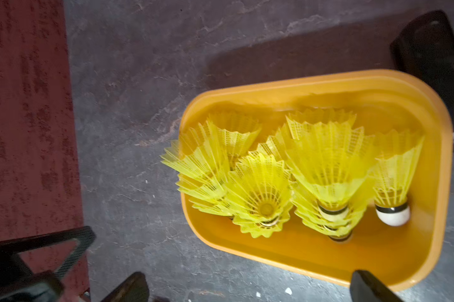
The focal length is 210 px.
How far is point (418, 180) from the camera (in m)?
0.177
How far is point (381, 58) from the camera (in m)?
0.206
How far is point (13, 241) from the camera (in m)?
0.193
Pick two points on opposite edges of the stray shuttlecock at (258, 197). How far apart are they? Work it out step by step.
Physical size ~ 6.2 cm
Opposite edges: (252, 222), (269, 155)
Apparent size = sqrt((269 - 252)**2 + (222 - 155)**2) = 69 px
